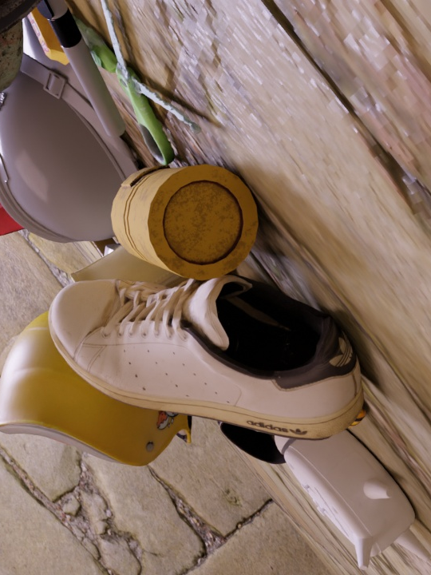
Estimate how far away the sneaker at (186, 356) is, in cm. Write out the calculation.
Opposite edges: (49, 313), (361, 378)
Real size across the view ~ 21.9 cm
Apparent size = sqrt((361 - 49)**2 + (378 - 313)**2) = 319 px
Focal length ~ 730 px
Depth = focal length * real size / apparent size = 730 * 21.9 / 319 = 50.1 cm
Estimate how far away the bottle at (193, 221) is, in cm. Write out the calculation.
Opposite edges: (110, 220), (258, 220)
Real size across the view ~ 10.3 cm
Apparent size = 258 - 110 = 148 px
Depth = focal length * real size / apparent size = 730 * 10.3 / 148 = 50.8 cm
